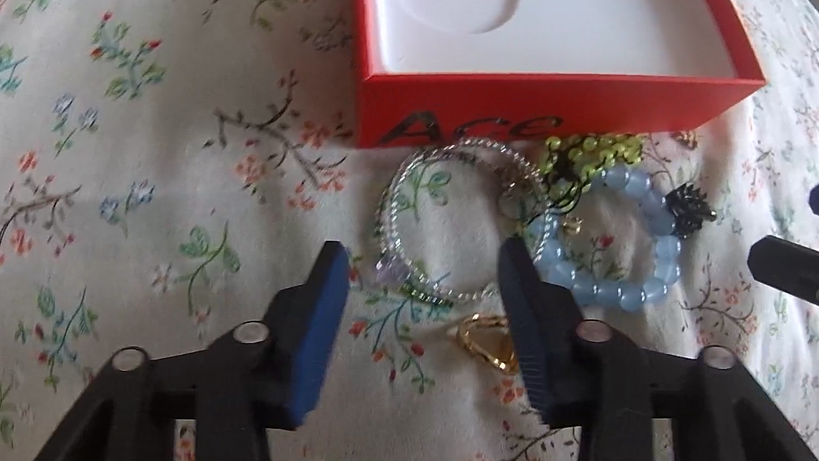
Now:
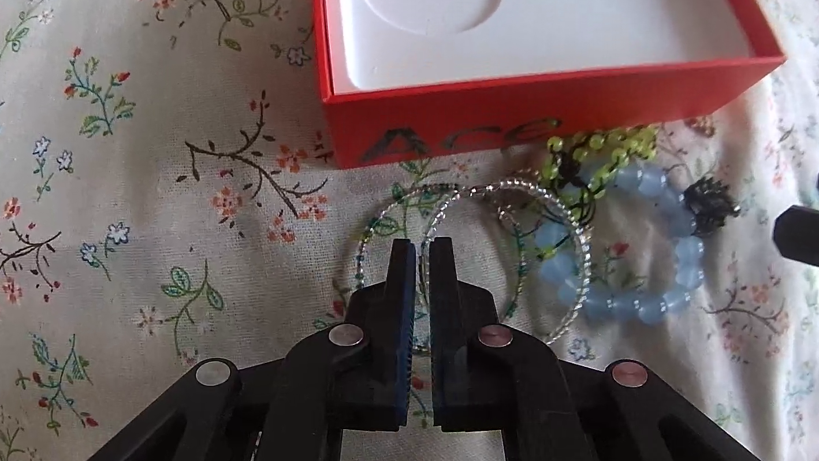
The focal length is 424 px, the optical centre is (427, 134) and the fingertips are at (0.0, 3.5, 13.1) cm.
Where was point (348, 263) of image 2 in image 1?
[361, 234]
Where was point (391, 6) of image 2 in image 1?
[419, 3]
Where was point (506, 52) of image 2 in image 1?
[518, 54]
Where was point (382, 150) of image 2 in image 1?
[401, 132]
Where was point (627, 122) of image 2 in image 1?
[618, 128]
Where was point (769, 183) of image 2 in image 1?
[744, 197]
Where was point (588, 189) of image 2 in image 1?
[578, 184]
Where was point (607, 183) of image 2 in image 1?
[593, 179]
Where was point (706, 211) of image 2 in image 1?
[685, 214]
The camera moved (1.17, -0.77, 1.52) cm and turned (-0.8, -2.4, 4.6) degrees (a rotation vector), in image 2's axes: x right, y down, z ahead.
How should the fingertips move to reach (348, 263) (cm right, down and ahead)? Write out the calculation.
In image 1: (361, 234)
Lens distortion: small
With the camera's turn undone = (361, 234) rotated by (0.8, 2.4, -4.6) degrees = (387, 231)
Shift in x = 387 − 348 = 39 px
Pixels from centre = 387 − 427 = -40 px
Depth = (focal length × move right − pixels from centre × move ahead) / shift = (424 × 1.17 − (-40) × 1.52) / 39 = (496.08 − (-60.8)) / 39 = 556.88 / 39 = 14.3 cm
Right of the camera ≈ -2.8 cm
Down from the camera ≈ 4.6 cm
Offset = (right, down, depth) − fingertips = (-2.8, 4.6, 14.3) − (0.0, 3.5, 13.1) = (-2.8, 1.1, 1.2) cm
Between the fingers? maybe
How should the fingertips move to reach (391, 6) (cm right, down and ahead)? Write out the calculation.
In image 1: (419, 3)
Lens distortion: small
With the camera's turn undone = (419, 3) rotated by (0.8, 2.4, -4.6) degrees = (426, -3)
Shift in x = 426 − 391 = 35 px
Pixels from centre = 426 − 427 = -1 px
Depth = (focal length × move right − pixels from centre × move ahead) / shift = (424 × 1.17 − (-1) × 1.52) / 35 = (496.08 − (-1.52)) / 35 = 497.6 / 35 = 14.2 cm
Right of the camera ≈ -1.3 cm
Down from the camera ≈ -4.5 cm
Offset = (right, down, depth) − fingertips = (-1.3, -4.5, 14.2) − (0.0, 3.5, 13.1) = (-1.3, -8.0, 1.1) cm
Between the fingers? no
